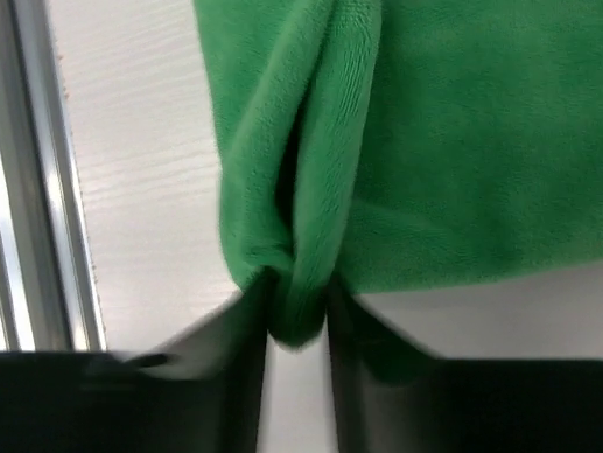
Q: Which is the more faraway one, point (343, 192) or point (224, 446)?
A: Point (343, 192), it's more distant.
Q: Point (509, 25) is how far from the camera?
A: 6.1 in.
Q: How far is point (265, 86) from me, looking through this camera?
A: Maybe 5.5 in.
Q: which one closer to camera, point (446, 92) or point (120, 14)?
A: The closer one is point (446, 92).
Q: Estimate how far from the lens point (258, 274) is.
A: It's about 5.4 in away.
